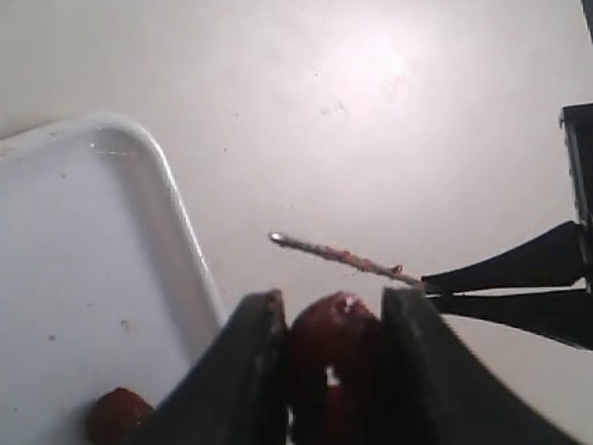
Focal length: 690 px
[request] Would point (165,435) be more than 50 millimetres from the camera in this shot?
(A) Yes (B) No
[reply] (A) Yes
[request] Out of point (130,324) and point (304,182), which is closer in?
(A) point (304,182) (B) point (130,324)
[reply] (B) point (130,324)
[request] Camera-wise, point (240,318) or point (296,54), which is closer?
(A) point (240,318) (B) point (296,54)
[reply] (A) point (240,318)
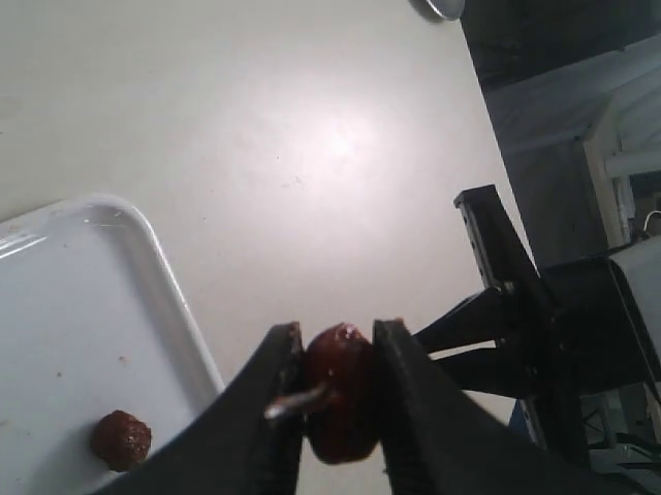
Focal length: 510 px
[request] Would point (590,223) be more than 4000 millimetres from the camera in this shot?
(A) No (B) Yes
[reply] (A) No
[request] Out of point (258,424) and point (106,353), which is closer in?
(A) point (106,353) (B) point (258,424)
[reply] (B) point (258,424)
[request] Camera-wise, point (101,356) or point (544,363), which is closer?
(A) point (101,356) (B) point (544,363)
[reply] (B) point (544,363)
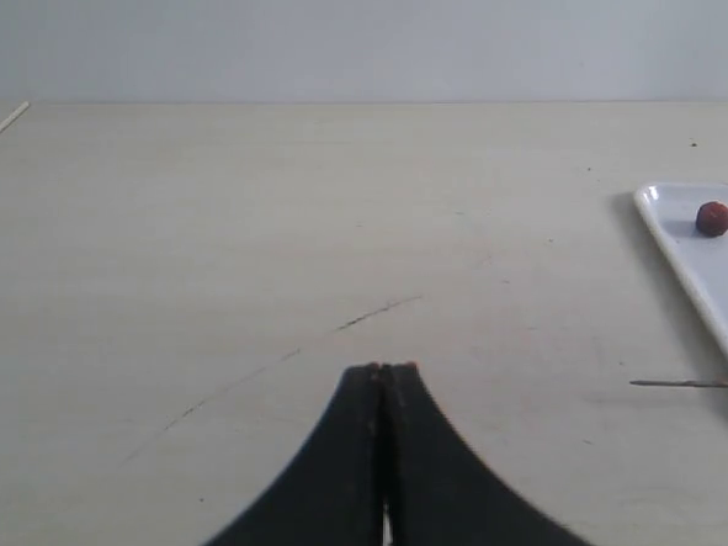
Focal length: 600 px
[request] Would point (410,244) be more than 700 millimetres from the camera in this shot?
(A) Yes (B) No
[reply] (B) No
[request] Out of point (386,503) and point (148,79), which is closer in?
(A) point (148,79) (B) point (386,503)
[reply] (B) point (386,503)
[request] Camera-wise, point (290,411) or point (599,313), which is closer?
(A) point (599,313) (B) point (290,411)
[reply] (B) point (290,411)
